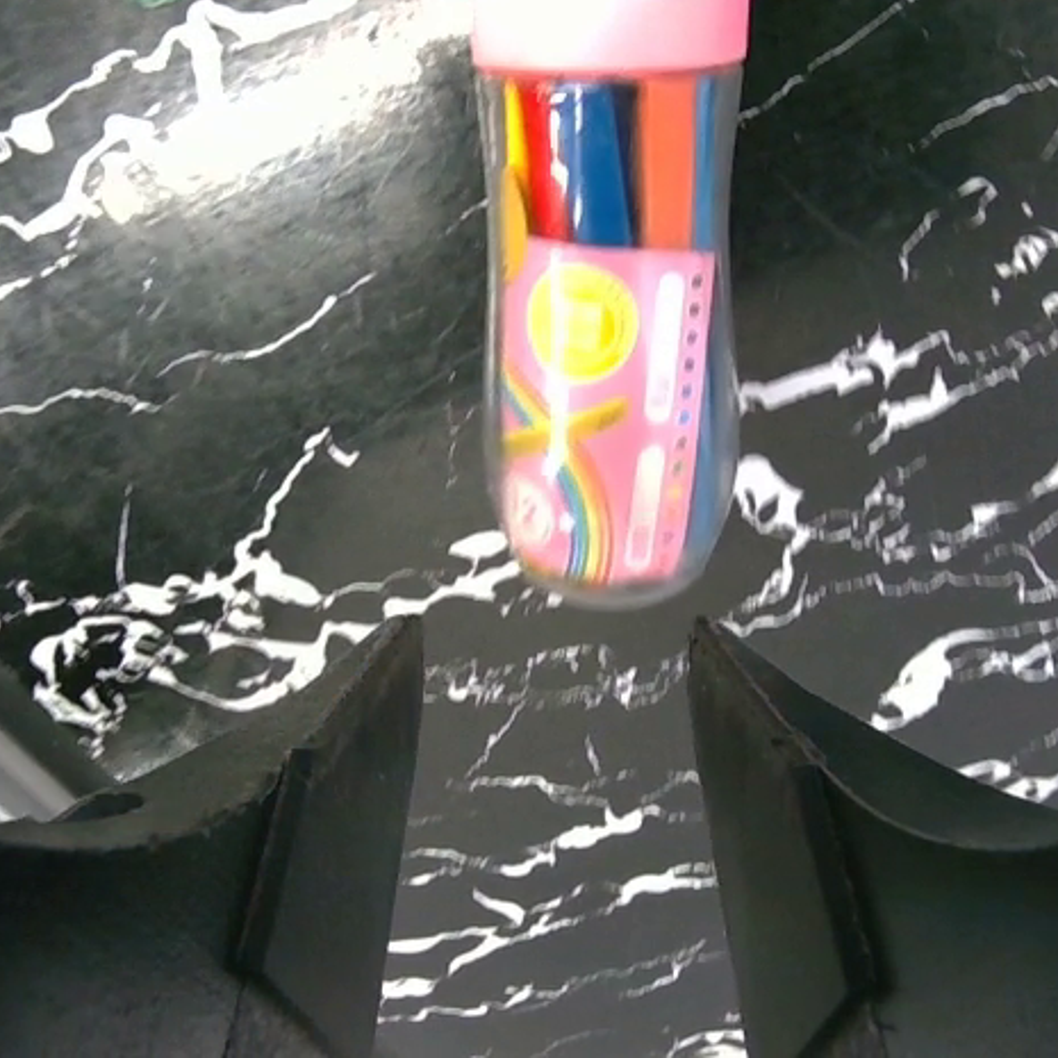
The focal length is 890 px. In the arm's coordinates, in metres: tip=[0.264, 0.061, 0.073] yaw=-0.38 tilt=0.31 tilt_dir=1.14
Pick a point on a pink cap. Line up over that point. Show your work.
Pink cap: pixel (574, 21)
Spot straight below the gripper: (548, 562)
Error right in the picture ≈ 0.006 m
Error up in the picture ≈ 0.088 m
Picture right, in the arm's axes = (cos(yaw), sin(yaw)) = (cos(-0.38), sin(-0.38)) = (0.929, -0.371)
Picture up, in the arm's axes = (-sin(yaw), cos(yaw)) = (0.371, 0.929)
Move = error right · picture right + error up · picture up = 0.006 · (0.929, -0.371) + 0.088 · (0.371, 0.929) = (0.038, 0.080) m
New position = tip + move = (0.264, 0.061) + (0.038, 0.080) = (0.302, 0.141) m
Length of the move = √(0.038² + 0.080²) = 0.089 m
Lined up already (within 0.02 m)? 0.089 ≥ 0.02, so no
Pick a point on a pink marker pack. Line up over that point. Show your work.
Pink marker pack: pixel (608, 67)
Spot straight below the gripper: (548, 562)
Error right in the picture ≈ 0.010 m
Error up in the picture ≈ 0.083 m
Picture right, in the arm's axes = (cos(yaw), sin(yaw)) = (cos(-0.38), sin(-0.38)) = (0.929, -0.371)
Picture up, in the arm's axes = (-sin(yaw), cos(yaw)) = (0.371, 0.929)
Move = error right · picture right + error up · picture up = 0.010 · (0.929, -0.371) + 0.083 · (0.371, 0.929) = (0.040, 0.073) m
New position = tip + move = (0.264, 0.061) + (0.040, 0.073) = (0.304, 0.134) m
Length of the move = √(0.040² + 0.073²) = 0.083 m
Lined up already (within 0.02 m)? 0.083 ≥ 0.02, so no
